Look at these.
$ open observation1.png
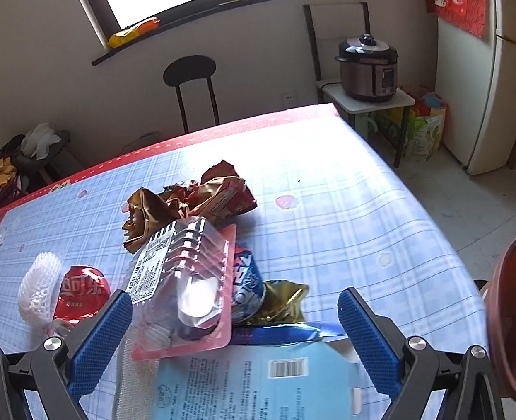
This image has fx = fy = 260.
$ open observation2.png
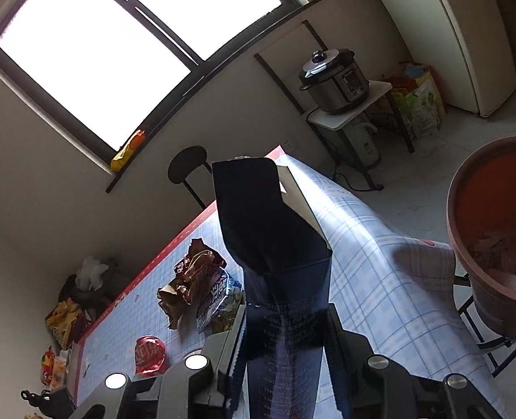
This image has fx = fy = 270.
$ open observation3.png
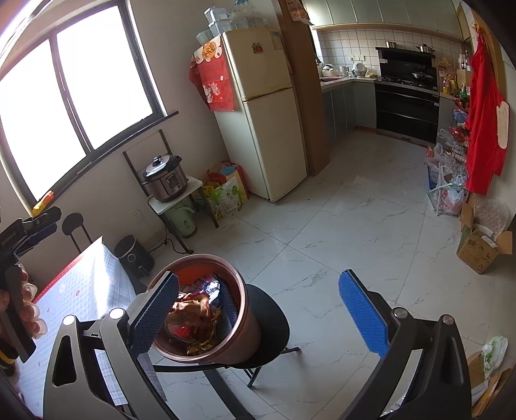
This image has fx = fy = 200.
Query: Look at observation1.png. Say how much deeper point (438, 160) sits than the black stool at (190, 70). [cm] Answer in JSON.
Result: {"result_cm": 34.8}
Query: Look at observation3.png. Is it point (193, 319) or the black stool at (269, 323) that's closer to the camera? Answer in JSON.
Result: {"result": "point (193, 319)"}
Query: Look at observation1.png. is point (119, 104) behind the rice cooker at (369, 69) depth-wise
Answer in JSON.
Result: {"result": true}
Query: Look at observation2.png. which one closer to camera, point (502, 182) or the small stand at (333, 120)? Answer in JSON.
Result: {"result": "point (502, 182)"}
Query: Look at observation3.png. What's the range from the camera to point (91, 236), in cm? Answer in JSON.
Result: {"result_cm": 121.8}
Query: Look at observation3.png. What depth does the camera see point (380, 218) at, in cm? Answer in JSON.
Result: {"result_cm": 127.6}
